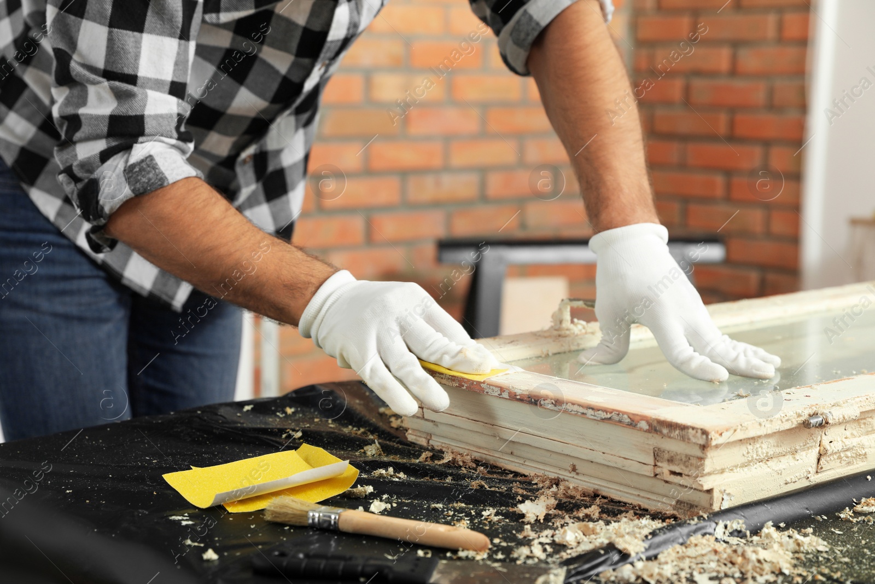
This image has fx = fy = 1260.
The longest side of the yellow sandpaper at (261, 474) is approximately 17 cm.
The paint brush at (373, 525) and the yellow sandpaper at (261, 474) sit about 17 cm from each other.
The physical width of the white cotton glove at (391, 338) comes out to 11 cm.
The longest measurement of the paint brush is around 19 cm.
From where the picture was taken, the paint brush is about 105 cm away.
